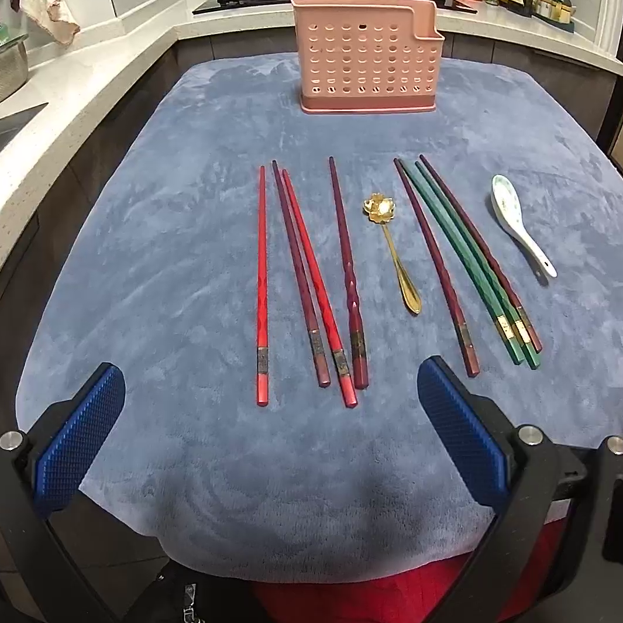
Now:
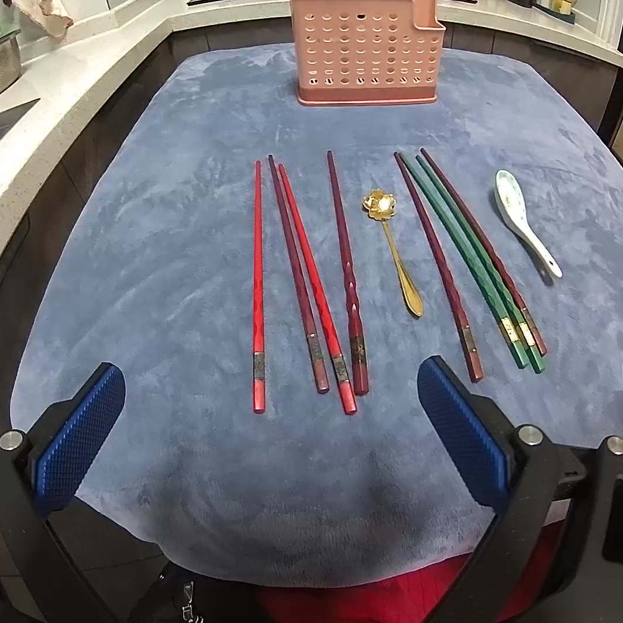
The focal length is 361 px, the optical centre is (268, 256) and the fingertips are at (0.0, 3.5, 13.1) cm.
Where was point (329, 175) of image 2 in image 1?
[331, 179]
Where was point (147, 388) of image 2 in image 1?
[153, 381]
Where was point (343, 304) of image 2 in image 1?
[344, 301]
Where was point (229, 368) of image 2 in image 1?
[234, 361]
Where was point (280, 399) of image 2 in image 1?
[283, 391]
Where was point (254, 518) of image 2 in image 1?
[257, 507]
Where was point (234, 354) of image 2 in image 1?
[239, 348]
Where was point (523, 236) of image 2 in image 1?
[519, 238]
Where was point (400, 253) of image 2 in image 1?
[399, 254]
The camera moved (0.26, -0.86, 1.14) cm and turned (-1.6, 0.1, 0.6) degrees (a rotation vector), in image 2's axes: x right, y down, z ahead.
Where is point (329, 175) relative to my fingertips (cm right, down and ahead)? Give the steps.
Match in image 1: (331, 179)
Lens distortion: small
Without the rotation = (331, 179) rotated by (1.6, -0.1, -0.6) degrees = (330, 168)
Shift in y = 168 - 175 = -7 px, too small to triangulate
Depth by eye ≈ 33.2 cm
Right of the camera ≈ 5.8 cm
Down from the camera ≈ -7.7 cm
Offset = (right, down, depth) - fingertips = (5.8, -7.7, 33.2) - (0.0, 3.5, 13.1) = (5.8, -11.2, 20.1) cm
Between the fingers? no
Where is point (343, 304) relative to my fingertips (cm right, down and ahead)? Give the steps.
Match in image 1: (344, 301)
Lens distortion: small
Without the rotation = (344, 301) rotated by (1.6, -0.1, -0.6) degrees = (344, 290)
Shift in y = 290 - 304 = -14 px
Pixels from centre = 290 - 256 = 34 px
Depth = (focal length * move down - pixels from centre * move ahead) / shift = (361 * (-0.86) - 34 * 1.14) / (-14) = (-310.46 - 38.76) / (-14) = -349.22 / (-14) = 24.9 cm
Right of the camera ≈ 5.3 cm
Down from the camera ≈ 3.4 cm
Offset = (right, down, depth) - fingertips = (5.3, 3.4, 24.9) - (0.0, 3.5, 13.1) = (5.3, -0.1, 11.8) cm
Between the fingers? no
